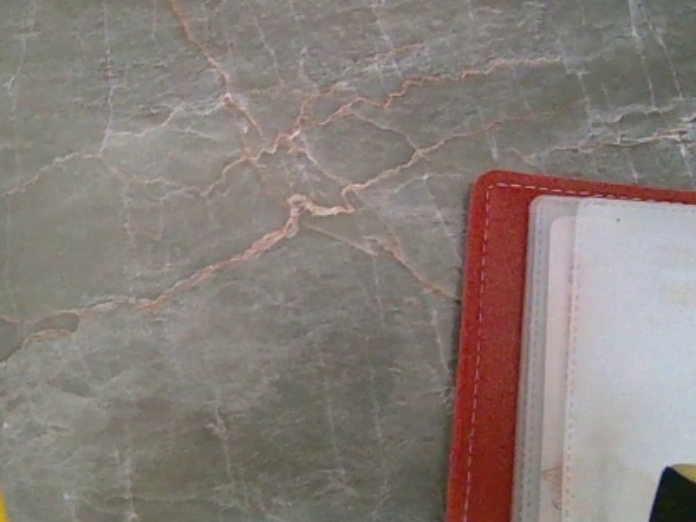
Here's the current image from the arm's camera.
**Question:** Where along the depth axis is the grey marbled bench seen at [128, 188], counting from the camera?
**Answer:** 146 mm

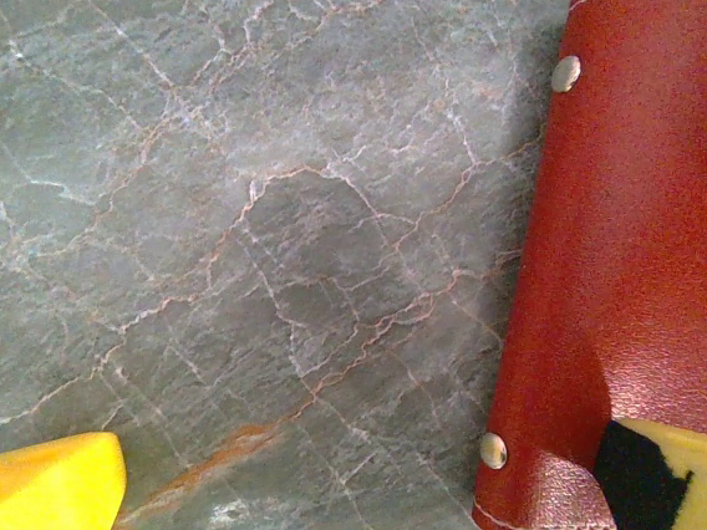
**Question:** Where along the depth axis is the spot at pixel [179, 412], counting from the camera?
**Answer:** 97 mm

